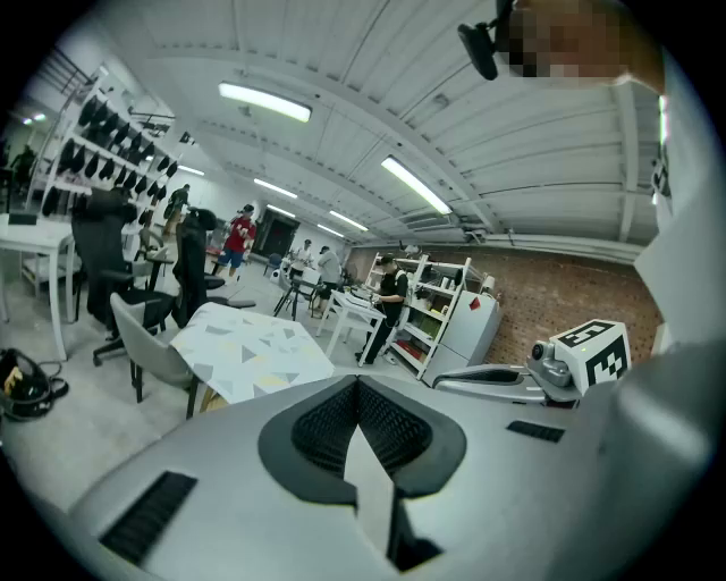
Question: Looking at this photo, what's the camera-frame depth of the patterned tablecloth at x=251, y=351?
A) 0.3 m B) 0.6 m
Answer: B) 0.6 m

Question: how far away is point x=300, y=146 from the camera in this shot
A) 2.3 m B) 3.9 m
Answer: A) 2.3 m

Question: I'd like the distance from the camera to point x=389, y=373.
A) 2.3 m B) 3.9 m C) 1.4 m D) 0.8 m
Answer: A) 2.3 m

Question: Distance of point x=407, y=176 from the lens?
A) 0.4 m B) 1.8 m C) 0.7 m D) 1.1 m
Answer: B) 1.8 m

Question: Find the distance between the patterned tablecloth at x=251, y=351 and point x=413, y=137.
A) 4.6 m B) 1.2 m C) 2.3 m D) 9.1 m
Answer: C) 2.3 m

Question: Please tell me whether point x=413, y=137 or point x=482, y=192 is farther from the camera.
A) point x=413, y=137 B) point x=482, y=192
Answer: B) point x=482, y=192

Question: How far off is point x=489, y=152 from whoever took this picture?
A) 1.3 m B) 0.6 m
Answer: A) 1.3 m

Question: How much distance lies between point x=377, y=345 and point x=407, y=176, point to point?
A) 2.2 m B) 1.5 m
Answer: A) 2.2 m

